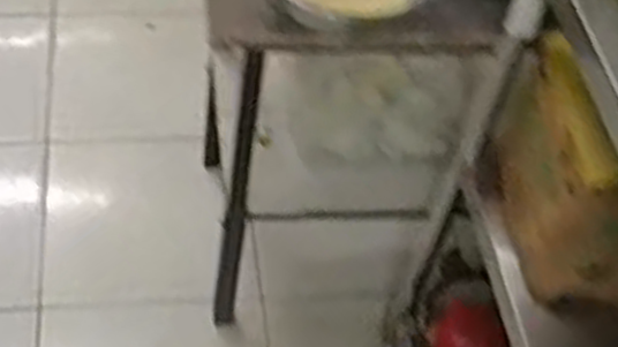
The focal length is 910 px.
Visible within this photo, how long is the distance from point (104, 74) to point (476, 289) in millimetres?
1015

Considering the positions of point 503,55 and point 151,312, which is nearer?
point 503,55

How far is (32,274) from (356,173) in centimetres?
62.3

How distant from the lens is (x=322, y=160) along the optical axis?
1475mm

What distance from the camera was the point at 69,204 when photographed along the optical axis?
5.896 feet

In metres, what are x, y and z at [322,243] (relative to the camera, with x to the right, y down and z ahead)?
(0.022, 0.125, 1.627)

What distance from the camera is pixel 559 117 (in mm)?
1025

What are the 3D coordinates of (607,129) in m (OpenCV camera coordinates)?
(0.304, -0.045, 0.962)

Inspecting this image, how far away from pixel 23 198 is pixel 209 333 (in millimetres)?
453

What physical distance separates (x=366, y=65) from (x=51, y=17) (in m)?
0.94

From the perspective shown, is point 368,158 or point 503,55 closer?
point 503,55

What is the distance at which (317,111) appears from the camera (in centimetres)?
146.7

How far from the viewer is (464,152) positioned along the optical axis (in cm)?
125.5

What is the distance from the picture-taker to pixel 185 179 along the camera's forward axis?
5.974ft

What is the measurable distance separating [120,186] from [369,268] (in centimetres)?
54.7

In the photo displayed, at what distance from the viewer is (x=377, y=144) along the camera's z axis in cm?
146.3

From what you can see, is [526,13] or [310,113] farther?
[310,113]

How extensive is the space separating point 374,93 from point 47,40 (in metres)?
0.93

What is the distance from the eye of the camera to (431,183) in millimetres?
1449

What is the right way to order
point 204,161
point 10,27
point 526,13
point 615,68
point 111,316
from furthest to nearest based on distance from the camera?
point 10,27
point 204,161
point 111,316
point 526,13
point 615,68

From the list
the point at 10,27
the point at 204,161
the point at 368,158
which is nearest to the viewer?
the point at 368,158

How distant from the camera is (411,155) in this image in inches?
57.26

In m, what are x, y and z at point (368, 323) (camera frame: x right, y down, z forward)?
(0.099, 0.254, 1.556)
